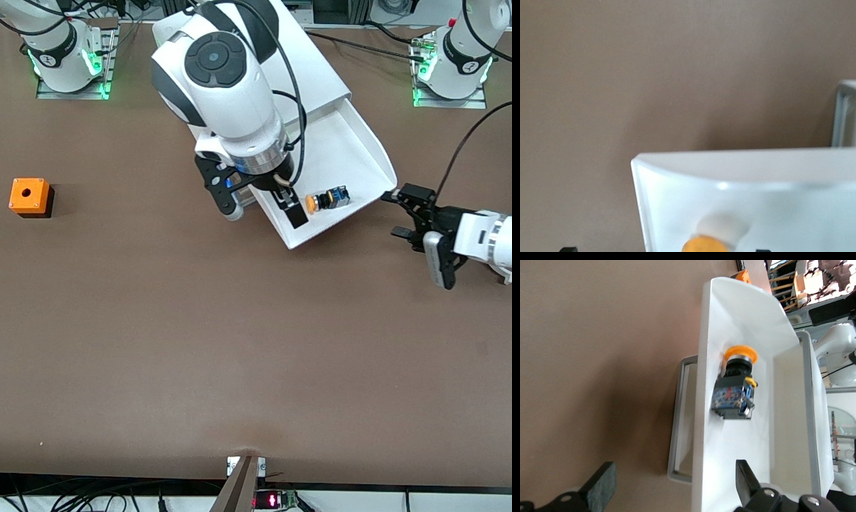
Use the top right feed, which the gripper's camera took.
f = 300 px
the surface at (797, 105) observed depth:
16 in
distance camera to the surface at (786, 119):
16 in
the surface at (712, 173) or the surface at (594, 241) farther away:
the surface at (594, 241)
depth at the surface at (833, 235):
8 in
